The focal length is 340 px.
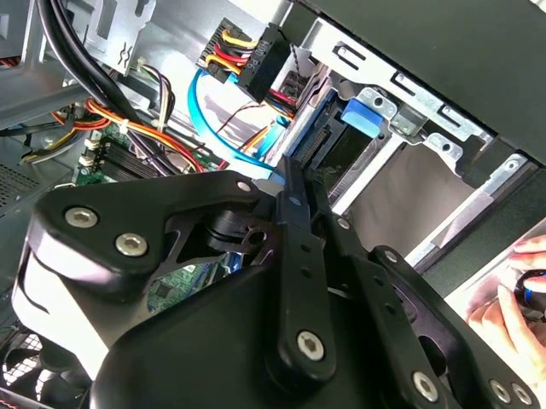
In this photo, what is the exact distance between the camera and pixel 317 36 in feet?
0.390

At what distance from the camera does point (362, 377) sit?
70 millimetres

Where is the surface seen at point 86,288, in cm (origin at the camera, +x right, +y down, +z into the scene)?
(-3.8, 1.8, 6.9)

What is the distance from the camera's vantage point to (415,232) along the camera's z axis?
0.187 metres

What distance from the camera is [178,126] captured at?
317mm

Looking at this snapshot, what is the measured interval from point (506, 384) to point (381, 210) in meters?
0.192

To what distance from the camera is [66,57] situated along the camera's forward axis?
0.589 feet

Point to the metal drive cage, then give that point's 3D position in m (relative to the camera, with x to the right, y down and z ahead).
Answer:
[409, 115], at (0.057, -0.036, 0.139)

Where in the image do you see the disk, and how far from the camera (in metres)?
[328, 141], 0.154 metres

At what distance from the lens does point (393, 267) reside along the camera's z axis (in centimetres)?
11.1

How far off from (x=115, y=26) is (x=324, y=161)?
0.178 meters

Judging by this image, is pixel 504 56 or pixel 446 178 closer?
pixel 504 56

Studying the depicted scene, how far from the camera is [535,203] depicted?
5.26 inches

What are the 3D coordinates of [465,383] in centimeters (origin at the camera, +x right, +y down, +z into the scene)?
(4.6, 4.3, 8.0)

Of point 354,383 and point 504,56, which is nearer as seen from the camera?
point 354,383

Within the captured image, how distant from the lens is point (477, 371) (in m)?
0.079

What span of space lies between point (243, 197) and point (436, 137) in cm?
8.7

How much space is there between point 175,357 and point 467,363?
0.231 ft

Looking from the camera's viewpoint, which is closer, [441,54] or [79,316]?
[79,316]
